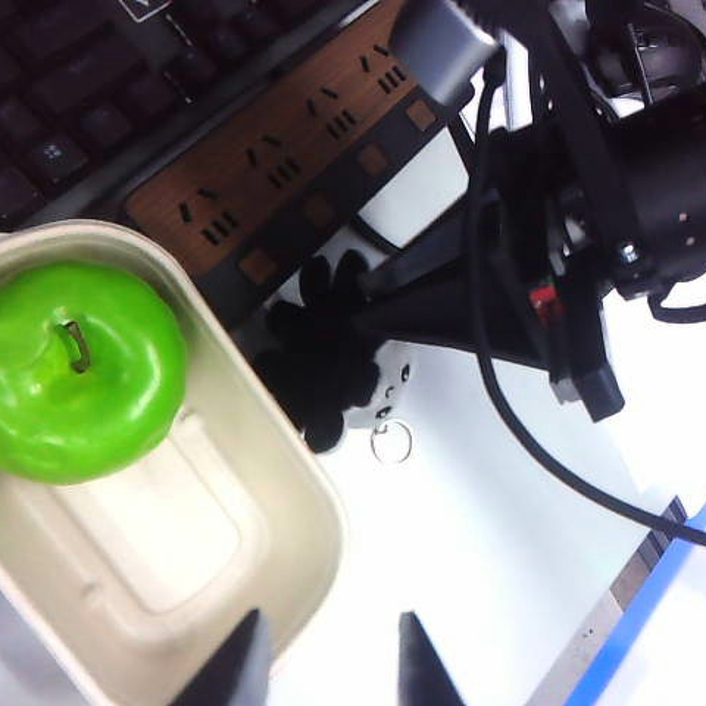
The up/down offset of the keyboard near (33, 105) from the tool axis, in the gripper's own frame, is 39 mm up.
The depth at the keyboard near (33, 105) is 253 mm.
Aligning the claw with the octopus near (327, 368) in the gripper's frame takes 24 mm left and 69 mm down.
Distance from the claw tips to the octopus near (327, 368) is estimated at 203 mm.
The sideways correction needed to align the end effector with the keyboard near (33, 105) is 130 mm left.
